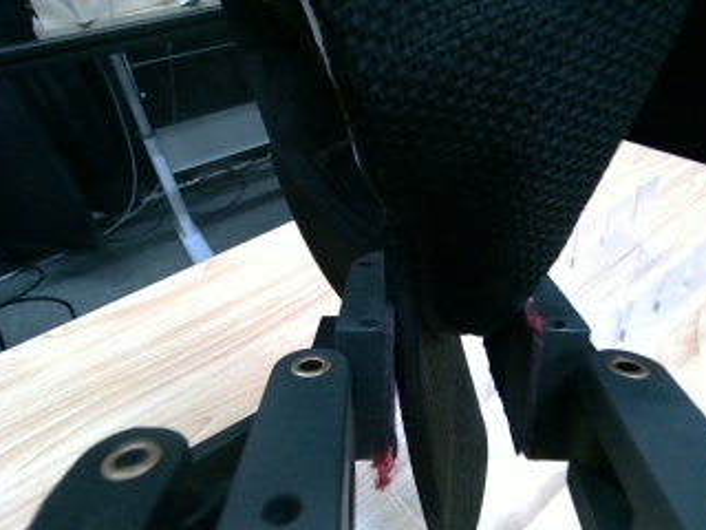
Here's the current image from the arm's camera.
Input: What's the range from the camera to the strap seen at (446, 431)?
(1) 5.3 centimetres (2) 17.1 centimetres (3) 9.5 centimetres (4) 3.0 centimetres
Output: 3
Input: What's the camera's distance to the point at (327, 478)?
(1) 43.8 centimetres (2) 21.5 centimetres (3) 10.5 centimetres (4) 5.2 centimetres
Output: 4
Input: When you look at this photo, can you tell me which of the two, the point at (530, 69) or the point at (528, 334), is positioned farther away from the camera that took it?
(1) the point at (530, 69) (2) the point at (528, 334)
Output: 2
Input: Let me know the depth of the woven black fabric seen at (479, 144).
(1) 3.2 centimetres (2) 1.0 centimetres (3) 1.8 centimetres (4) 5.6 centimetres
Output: 4
